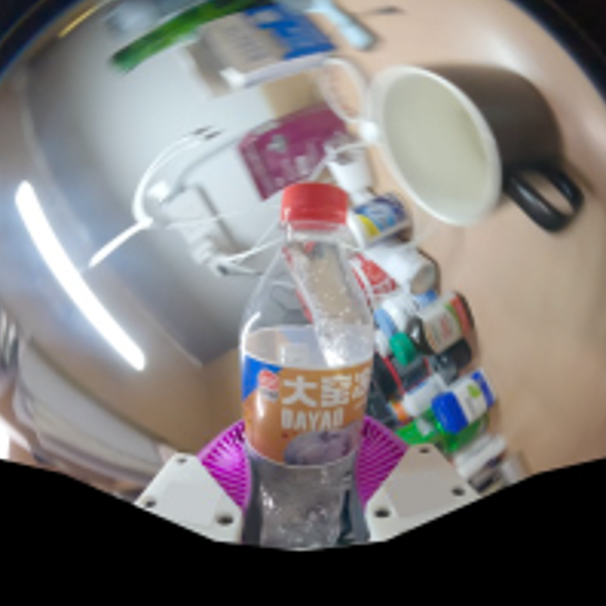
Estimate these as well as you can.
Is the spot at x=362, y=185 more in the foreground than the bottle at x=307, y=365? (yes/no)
No
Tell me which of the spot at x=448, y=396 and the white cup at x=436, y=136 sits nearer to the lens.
The white cup at x=436, y=136
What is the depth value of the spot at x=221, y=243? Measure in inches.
~22.2 inches
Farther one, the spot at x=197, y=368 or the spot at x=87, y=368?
The spot at x=197, y=368
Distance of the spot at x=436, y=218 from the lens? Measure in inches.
~11.0 inches
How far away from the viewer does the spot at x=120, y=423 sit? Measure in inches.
~9.9 inches
